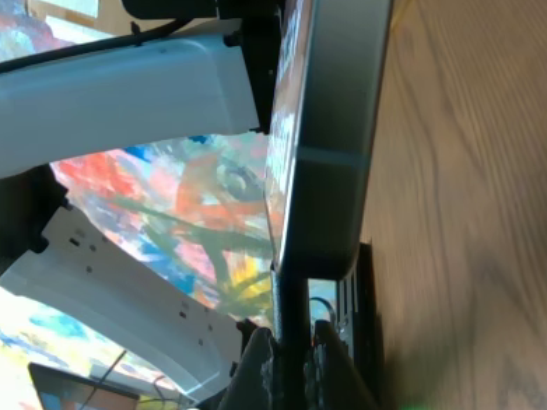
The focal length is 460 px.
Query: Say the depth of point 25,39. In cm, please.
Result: about 83.8 cm
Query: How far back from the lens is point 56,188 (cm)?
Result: about 33.7 cm
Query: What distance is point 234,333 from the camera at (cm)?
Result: about 40.0 cm
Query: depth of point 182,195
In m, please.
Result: about 1.105 m
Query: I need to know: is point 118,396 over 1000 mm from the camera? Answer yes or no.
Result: yes
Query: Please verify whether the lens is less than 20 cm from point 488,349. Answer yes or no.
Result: no
